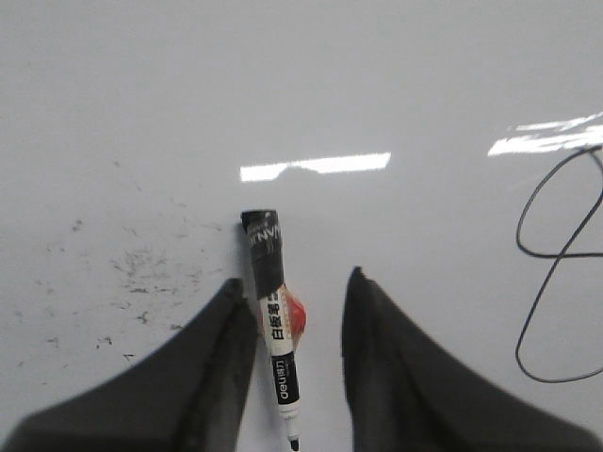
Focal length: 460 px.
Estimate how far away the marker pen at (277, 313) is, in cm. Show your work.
True span ≈ 12.4 cm
Edges: (258, 210), (297, 415)
Span in pixels = √((297 − 258)² + (415 − 210)²) = 209 px
Distance = focal length × true span ÷ span in pixels = 460 × 12.4 ÷ 209 = 27.3 cm
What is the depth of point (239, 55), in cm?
28.6
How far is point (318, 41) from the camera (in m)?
0.295
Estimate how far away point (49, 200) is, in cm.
27.0
